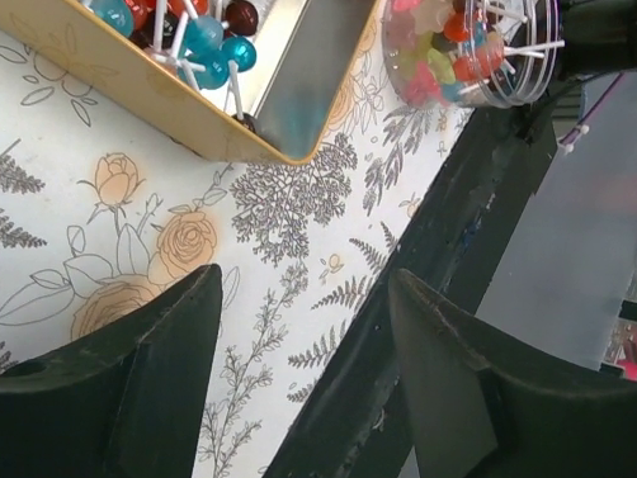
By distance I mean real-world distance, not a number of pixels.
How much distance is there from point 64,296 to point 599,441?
0.554 ft

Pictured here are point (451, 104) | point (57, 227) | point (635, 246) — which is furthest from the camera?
point (635, 246)

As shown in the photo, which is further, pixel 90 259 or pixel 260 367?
pixel 260 367

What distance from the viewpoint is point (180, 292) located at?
0.119 m

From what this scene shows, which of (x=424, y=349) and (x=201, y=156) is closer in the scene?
(x=424, y=349)

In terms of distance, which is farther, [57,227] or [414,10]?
[414,10]

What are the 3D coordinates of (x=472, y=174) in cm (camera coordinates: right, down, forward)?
(11.2, -4.7, 36.4)

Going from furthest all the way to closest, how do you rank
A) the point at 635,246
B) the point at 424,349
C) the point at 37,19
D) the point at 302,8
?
1. the point at 635,246
2. the point at 302,8
3. the point at 37,19
4. the point at 424,349

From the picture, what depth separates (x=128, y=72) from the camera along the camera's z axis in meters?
0.142

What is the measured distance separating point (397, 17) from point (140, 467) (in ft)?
0.831

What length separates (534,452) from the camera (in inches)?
2.19

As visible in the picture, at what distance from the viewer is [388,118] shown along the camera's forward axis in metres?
0.285

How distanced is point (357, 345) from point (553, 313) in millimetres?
322

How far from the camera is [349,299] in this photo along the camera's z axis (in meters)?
0.283

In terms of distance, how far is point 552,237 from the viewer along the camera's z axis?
0.494 metres

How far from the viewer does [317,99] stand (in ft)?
0.613

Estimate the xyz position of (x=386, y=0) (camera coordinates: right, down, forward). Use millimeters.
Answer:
(38, -132, 270)

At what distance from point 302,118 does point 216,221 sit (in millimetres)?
59

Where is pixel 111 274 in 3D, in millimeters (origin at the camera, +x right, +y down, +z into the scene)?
(-77, 13, 182)

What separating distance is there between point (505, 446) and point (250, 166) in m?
0.176

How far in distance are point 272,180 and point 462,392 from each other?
0.165 meters

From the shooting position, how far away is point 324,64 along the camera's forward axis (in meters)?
0.196

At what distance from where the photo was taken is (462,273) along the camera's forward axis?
37.1 cm
